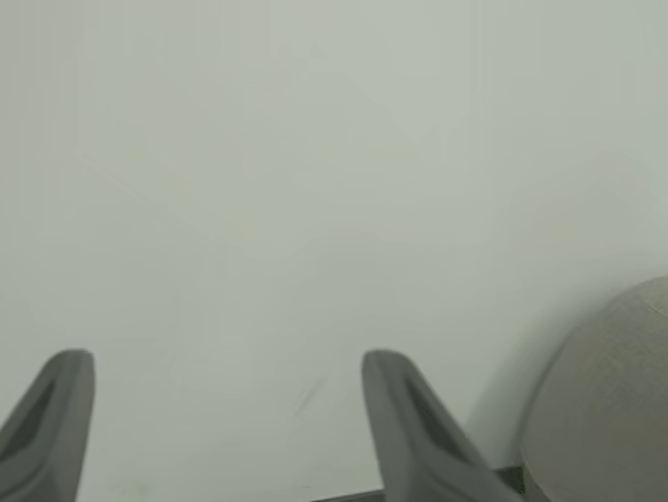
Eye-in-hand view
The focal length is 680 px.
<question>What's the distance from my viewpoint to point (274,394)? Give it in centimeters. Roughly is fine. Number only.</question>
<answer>65</answer>
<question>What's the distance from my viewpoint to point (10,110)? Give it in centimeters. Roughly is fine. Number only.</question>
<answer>45</answer>
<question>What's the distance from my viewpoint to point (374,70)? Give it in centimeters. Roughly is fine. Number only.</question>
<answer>55</answer>
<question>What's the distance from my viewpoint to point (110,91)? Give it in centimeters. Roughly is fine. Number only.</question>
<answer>47</answer>
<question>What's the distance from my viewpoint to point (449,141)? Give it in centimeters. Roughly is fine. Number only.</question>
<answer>60</answer>
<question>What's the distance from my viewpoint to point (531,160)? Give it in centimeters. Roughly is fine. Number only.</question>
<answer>64</answer>
